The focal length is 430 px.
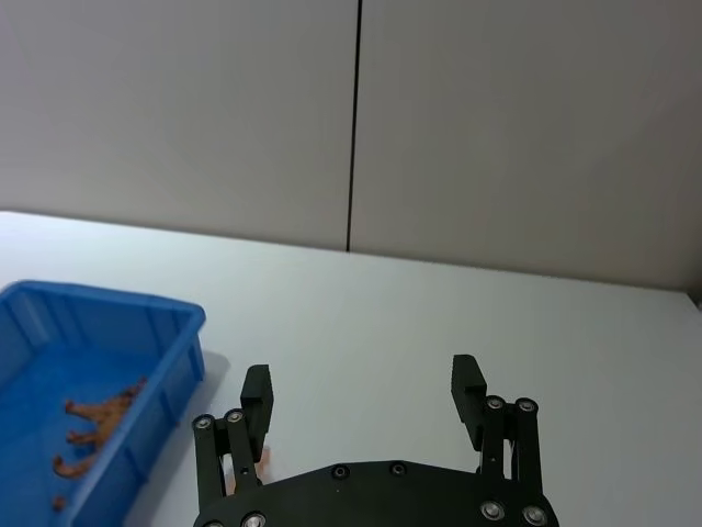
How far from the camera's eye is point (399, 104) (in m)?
0.447

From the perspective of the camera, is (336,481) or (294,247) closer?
(336,481)

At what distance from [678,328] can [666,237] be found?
10.4cm

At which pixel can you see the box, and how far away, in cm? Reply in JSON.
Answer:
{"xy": [110, 296], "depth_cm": 36.2}

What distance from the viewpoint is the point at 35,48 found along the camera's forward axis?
455 millimetres

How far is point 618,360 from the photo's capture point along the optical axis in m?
0.433

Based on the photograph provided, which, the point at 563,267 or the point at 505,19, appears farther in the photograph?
the point at 563,267

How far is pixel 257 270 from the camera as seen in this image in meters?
0.515

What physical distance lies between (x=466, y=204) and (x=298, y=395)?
0.288 metres

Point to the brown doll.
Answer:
(111, 421)

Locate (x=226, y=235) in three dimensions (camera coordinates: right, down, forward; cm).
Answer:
(-16.3, -3.8, 57.2)

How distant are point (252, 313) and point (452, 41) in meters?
0.335

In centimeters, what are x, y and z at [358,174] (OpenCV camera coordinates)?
(1.0, -10.4, 49.9)

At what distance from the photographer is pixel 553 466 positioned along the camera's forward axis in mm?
339

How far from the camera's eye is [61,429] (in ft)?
1.112

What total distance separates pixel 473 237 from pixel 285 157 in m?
0.245

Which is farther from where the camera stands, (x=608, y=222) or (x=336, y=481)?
(x=608, y=222)

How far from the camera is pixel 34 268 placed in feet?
1.620

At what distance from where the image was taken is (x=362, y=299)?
486 millimetres
